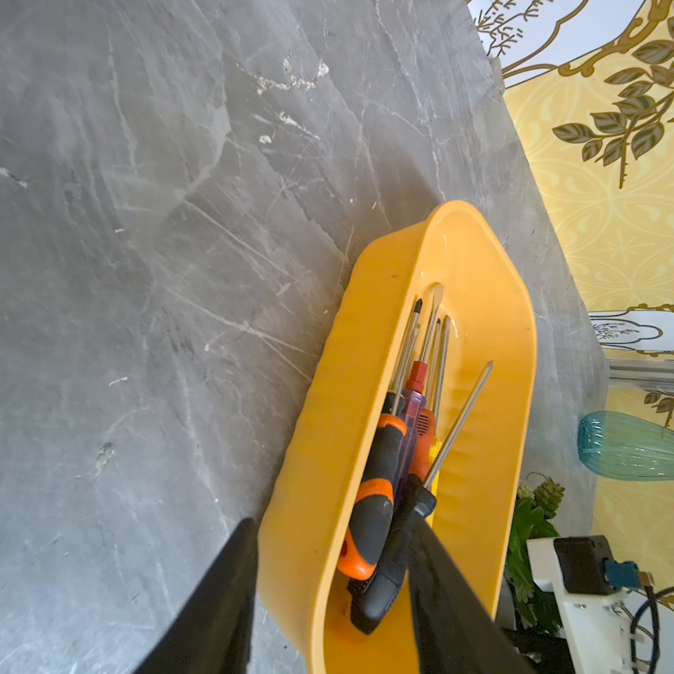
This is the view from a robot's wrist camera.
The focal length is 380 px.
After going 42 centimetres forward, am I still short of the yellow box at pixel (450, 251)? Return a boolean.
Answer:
false
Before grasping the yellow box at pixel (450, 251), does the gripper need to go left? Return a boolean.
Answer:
false
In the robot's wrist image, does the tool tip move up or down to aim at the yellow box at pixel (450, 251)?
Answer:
up
